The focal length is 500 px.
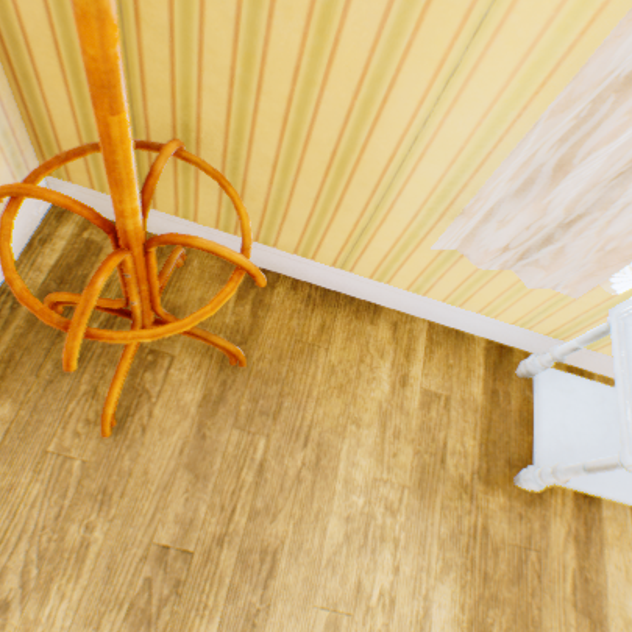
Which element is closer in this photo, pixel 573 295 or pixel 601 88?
pixel 601 88

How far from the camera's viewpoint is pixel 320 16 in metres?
1.08

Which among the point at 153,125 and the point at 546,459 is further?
the point at 546,459

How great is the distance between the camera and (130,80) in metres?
1.37

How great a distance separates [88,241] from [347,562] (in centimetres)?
153

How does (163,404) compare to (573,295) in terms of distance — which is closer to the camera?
(573,295)

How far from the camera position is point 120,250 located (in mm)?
1210

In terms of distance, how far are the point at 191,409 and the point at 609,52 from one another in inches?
63.0

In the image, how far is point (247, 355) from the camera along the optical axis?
195 cm

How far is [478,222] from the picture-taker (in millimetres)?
1440

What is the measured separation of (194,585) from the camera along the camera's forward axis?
163 cm

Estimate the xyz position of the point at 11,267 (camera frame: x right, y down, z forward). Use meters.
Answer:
(-0.68, -0.11, 1.15)

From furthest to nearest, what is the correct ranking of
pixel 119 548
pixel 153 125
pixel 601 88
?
pixel 119 548 > pixel 153 125 > pixel 601 88

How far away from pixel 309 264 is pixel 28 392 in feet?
3.55

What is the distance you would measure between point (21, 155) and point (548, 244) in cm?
174

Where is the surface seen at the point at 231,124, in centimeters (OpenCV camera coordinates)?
(-24, -57, 143)

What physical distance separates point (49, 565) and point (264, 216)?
4.18ft

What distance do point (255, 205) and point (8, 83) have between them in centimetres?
82

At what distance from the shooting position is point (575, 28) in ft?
3.20

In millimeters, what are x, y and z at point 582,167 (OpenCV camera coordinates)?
(633, -354, 1137)

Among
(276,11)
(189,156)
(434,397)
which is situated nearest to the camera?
(276,11)

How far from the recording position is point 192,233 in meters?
2.00

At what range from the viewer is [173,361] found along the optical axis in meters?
1.88
